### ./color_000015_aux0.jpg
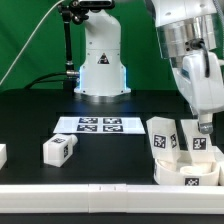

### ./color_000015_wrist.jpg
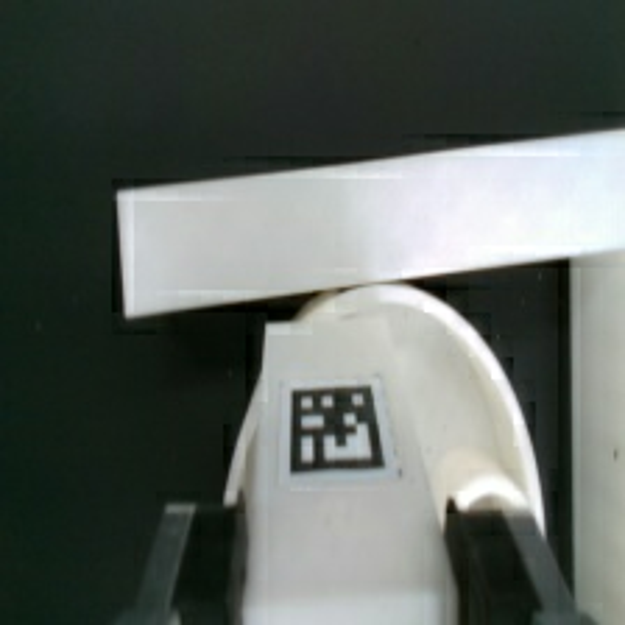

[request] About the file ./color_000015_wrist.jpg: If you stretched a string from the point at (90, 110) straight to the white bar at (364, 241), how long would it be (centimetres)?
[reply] 10
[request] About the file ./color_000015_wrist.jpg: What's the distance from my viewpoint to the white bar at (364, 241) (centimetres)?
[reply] 13
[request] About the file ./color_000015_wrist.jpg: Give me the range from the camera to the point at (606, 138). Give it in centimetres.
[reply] 13
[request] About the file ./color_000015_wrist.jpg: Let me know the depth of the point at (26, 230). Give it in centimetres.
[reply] 16
